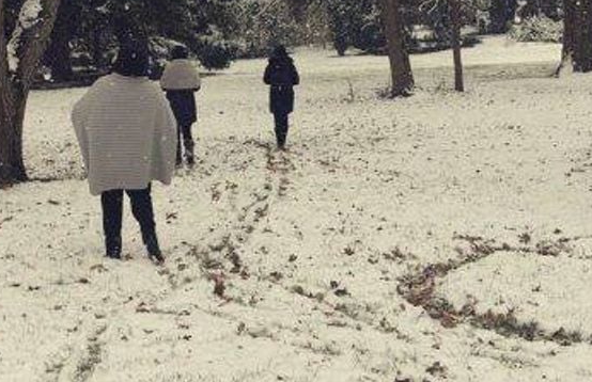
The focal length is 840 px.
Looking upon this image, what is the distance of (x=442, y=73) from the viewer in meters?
28.8

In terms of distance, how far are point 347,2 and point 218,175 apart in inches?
1257

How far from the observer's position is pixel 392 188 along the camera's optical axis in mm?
10958

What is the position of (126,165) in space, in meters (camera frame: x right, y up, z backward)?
(-1.47, 0.23, -7.57)

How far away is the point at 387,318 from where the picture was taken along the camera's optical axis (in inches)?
240

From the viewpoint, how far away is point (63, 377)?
5195 mm

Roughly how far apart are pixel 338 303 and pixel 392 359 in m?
1.24

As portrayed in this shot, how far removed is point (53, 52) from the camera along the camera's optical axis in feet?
98.4

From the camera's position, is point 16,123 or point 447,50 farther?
point 447,50

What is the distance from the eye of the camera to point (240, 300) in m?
6.59

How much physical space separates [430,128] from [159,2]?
15.1m

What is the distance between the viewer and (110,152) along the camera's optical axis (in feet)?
24.8

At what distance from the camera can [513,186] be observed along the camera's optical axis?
1094 centimetres

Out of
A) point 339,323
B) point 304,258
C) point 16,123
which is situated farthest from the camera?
point 16,123

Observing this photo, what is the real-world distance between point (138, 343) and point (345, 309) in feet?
5.01

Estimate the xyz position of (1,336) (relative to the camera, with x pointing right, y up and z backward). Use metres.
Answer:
(-1.92, -0.94, -5.85)

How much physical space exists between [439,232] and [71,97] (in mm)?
18038

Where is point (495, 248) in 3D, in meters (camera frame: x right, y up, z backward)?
(1.93, -0.55, -8.07)

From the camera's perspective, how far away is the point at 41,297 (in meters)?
6.76

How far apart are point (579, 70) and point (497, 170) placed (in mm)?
12095

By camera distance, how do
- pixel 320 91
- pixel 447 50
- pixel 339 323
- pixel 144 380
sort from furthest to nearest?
pixel 447 50 → pixel 320 91 → pixel 339 323 → pixel 144 380

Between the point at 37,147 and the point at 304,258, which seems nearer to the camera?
the point at 304,258

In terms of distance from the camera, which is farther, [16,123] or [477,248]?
[16,123]
